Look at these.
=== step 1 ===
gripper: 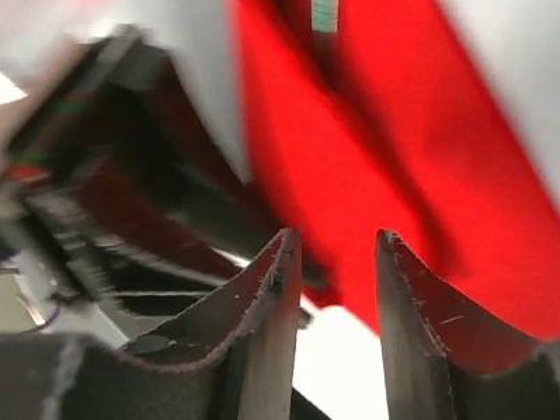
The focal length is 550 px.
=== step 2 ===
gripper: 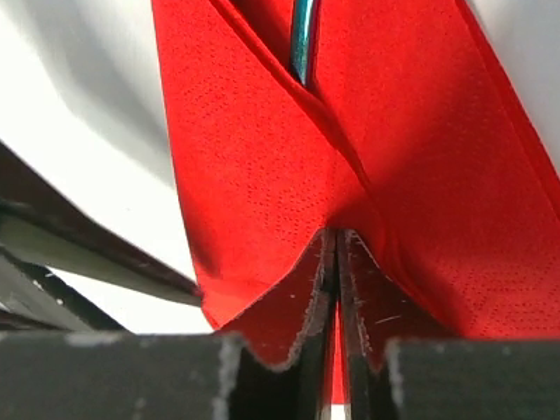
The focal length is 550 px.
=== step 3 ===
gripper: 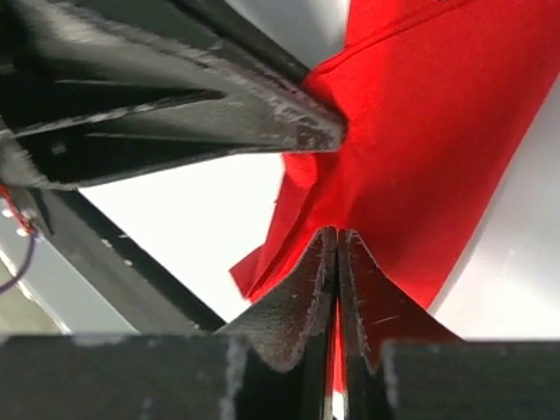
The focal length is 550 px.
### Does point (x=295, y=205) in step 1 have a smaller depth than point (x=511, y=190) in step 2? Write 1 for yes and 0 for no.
0

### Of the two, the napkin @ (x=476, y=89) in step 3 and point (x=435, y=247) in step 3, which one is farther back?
point (x=435, y=247) in step 3

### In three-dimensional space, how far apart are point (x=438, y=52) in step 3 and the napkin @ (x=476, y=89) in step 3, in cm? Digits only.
1.2

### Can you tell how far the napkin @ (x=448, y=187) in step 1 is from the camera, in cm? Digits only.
17.4

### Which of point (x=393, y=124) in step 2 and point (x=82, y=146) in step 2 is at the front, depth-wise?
point (x=393, y=124) in step 2

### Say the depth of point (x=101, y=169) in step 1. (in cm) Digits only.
17.8

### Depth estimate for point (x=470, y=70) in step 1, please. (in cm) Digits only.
14.7

